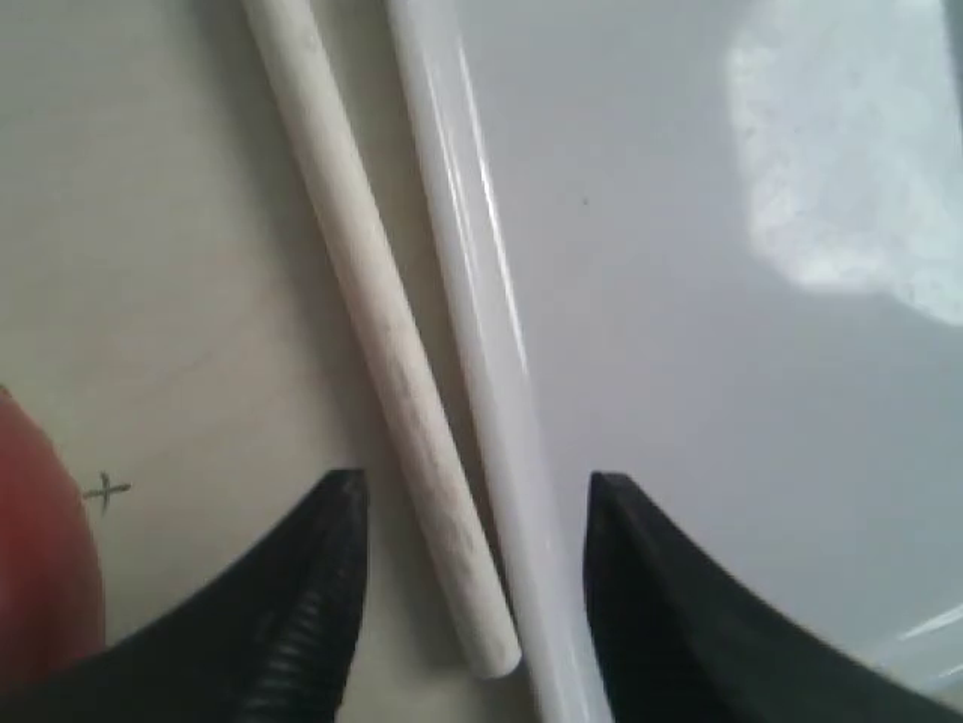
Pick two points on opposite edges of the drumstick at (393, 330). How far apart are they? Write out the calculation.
Physical size: about 1.3 cm
Endpoints: (360, 342), (414, 324)
Apparent size = sqrt((414 - 360)^2 + (342 - 324)^2) = 57 px
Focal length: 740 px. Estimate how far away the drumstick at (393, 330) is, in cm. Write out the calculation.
Distance = focal length * physical size / apparent size = 740 * 1.3 / 57 = 16.9 cm
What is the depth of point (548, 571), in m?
0.19
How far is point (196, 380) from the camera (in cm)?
16.8
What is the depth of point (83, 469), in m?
0.16
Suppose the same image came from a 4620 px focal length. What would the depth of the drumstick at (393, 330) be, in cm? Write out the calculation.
Distance = focal length * physical size / apparent size = 4620 * 1.3 / 57 = 105.4 cm
